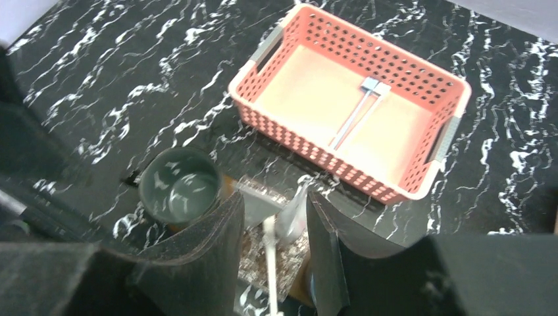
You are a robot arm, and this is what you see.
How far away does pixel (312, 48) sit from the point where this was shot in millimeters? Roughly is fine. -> 519 millimetres
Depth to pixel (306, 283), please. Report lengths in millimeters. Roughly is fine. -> 371 millimetres
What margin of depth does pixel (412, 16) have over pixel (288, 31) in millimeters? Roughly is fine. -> 109 millimetres
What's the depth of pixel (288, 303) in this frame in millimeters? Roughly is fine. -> 377 millimetres
